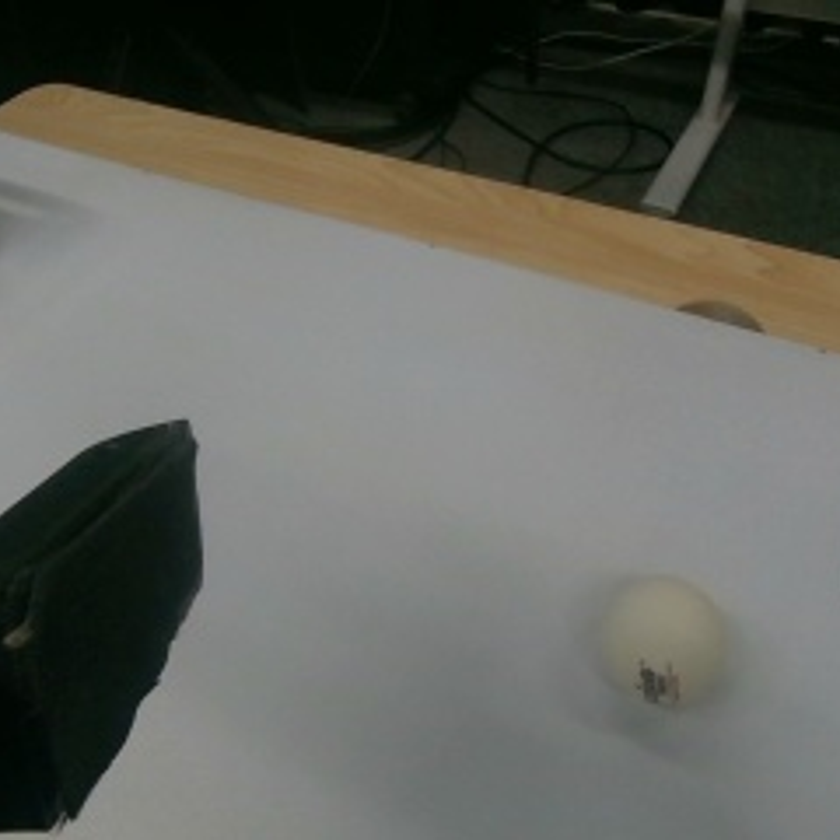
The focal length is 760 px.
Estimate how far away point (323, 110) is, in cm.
167.1
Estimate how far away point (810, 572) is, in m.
0.28
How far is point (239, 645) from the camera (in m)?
0.27
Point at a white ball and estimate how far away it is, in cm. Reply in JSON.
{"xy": [663, 621], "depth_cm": 23.3}
